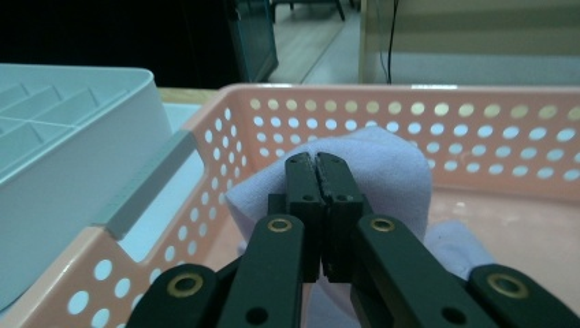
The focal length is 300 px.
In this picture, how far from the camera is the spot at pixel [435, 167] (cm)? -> 22.2cm
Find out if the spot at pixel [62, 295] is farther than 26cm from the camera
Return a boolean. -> False
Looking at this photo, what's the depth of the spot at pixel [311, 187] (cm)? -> 8.4cm
